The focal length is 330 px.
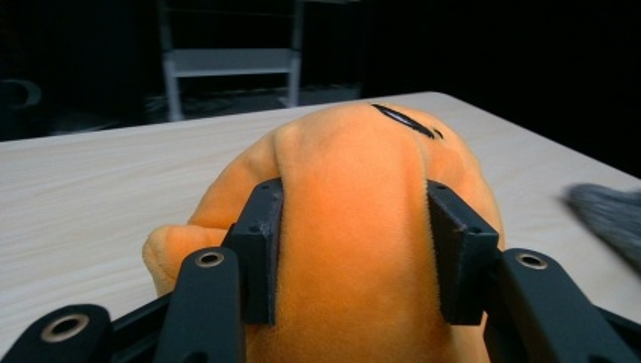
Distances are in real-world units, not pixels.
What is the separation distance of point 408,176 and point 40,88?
1.863m

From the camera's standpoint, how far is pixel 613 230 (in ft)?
1.036

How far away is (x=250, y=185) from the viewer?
11.8 cm

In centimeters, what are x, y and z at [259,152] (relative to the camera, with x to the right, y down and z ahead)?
(-2.3, -1.1, 12.3)

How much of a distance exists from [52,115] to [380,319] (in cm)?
188.8

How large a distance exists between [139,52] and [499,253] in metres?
1.691

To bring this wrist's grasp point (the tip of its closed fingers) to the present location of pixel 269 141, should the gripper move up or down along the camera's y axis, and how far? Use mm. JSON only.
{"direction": "up", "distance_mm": 23}

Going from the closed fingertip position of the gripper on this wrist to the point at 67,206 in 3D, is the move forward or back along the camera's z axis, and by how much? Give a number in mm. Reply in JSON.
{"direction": "forward", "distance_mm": 170}

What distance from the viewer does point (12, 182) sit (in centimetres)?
30.2

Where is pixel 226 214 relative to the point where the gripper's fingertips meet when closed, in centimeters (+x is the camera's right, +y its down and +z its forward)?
(-4.3, 0.4, 0.1)

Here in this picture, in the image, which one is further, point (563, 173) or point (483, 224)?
point (563, 173)

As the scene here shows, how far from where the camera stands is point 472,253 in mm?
73

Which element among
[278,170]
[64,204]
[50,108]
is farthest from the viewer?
[50,108]

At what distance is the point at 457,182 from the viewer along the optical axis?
0.393 ft

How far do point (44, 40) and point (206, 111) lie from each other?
913mm

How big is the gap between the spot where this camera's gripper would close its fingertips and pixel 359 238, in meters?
0.029

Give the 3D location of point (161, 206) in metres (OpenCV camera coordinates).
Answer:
(-0.145, 0.022, 0.297)

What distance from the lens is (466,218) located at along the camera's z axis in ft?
0.256

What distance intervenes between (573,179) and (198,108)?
214.6 cm

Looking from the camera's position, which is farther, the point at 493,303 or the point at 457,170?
the point at 457,170

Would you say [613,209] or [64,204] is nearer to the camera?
[64,204]

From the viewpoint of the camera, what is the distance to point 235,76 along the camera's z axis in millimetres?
2328

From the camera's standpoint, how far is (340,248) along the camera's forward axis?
0.084m

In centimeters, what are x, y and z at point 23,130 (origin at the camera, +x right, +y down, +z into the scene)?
(-122.3, -21.0, 134.0)

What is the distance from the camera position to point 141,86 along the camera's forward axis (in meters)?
1.503

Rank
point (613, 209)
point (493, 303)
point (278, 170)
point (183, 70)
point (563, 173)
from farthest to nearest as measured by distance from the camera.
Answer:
point (183, 70), point (563, 173), point (613, 209), point (278, 170), point (493, 303)

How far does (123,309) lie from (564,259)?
0.361 meters
